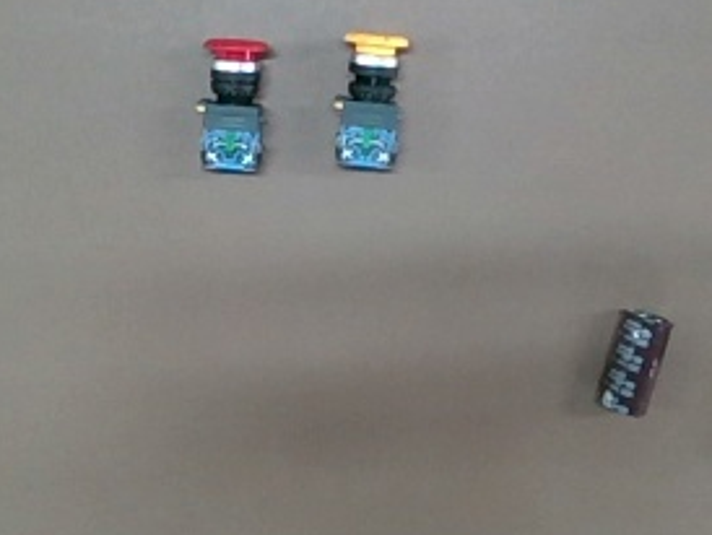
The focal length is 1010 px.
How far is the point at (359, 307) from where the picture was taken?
640 mm
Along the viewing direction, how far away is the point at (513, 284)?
635 mm
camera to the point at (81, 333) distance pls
645 mm
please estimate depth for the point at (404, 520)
667 mm
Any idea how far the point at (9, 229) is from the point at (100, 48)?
129 mm
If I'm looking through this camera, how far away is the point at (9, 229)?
633 mm
